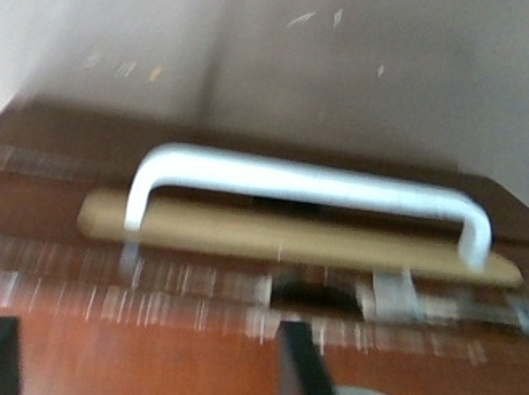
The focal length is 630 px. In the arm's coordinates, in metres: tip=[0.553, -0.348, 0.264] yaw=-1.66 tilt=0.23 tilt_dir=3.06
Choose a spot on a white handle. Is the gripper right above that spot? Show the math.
White handle: pixel (174, 162)
Going straight down, the gripper lands at: (163, 176)
Gap right in the image ≈ 0.005 m
Gap up in the image ≈ 0.005 m
Image right, in the arm's axes = (cos(yaw), sin(yaw)) = (cos(-1.66), sin(-1.66)) = (-0.089, -0.996)
Image up, in the arm's axes = (-sin(yaw), cos(yaw)) = (0.996, -0.089)
Move = gap right × image right + gap up × image up = 0.005 × (-0.089, -0.996) + 0.005 × (0.996, -0.089) = (0.005, -0.005) m
New position = tip + move = (0.553, -0.348) + (0.005, -0.005) = (0.558, -0.353) m
Distance to move = √(0.005² + (-0.005)²) = 0.007 m
Lined up (within 0.02 m)? 0.007 < 0.02, so yes
